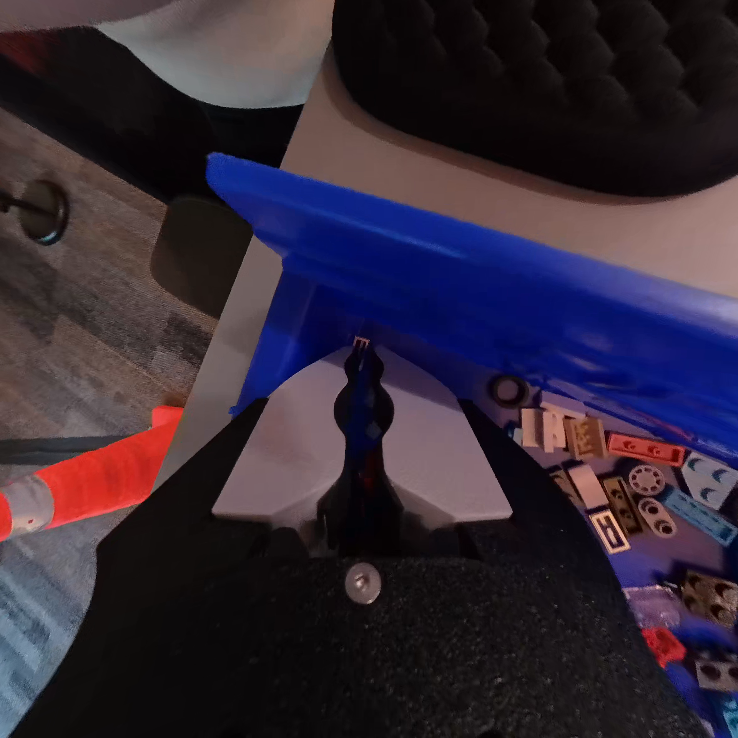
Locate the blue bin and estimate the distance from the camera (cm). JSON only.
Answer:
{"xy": [439, 263], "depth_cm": 5.1}

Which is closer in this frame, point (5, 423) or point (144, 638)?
point (144, 638)

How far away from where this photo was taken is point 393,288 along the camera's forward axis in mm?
77

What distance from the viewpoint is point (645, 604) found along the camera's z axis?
120 millimetres

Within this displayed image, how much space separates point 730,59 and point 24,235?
2008 millimetres

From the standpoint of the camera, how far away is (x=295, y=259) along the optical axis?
0.286 ft

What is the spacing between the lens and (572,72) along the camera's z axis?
10.8 centimetres

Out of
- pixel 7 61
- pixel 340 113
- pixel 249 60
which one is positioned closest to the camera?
pixel 340 113

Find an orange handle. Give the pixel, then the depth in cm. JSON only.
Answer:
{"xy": [92, 475], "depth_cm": 74.2}

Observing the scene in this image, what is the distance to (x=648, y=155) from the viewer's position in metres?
0.11

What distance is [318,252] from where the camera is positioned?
7.2cm

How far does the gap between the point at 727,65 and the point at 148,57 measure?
30.0 centimetres

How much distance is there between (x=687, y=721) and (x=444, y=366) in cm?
11.2

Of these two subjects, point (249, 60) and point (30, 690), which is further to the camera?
point (30, 690)

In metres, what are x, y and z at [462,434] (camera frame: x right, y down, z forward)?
(0.025, 0.018, 0.084)

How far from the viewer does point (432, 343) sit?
0.14 metres

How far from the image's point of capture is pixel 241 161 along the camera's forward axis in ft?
0.18

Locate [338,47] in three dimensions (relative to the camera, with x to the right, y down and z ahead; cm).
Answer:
(-1.4, -14.4, 13.8)

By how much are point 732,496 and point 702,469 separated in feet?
0.05
